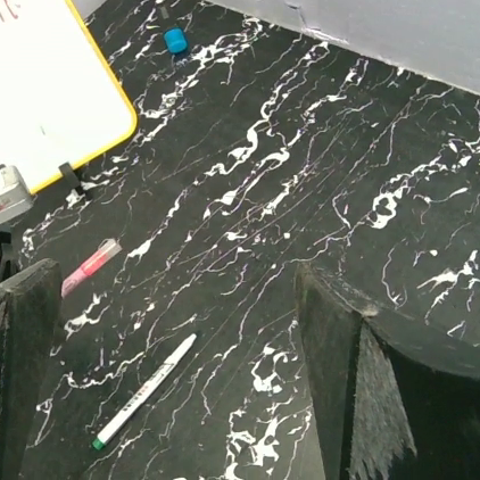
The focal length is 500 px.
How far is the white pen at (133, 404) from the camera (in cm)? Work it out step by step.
Physical span ≈ 12.9 cm
Edge pixels: (94, 448), (196, 336)
Span in pixels = √((196 - 94)² + (448 - 336)²) = 151 px
Depth = focal length × physical span / span in pixels = 500 × 12.9 / 151 = 42.7 cm
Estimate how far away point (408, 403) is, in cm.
7.0
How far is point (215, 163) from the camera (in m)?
0.569
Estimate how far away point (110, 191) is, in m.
0.584
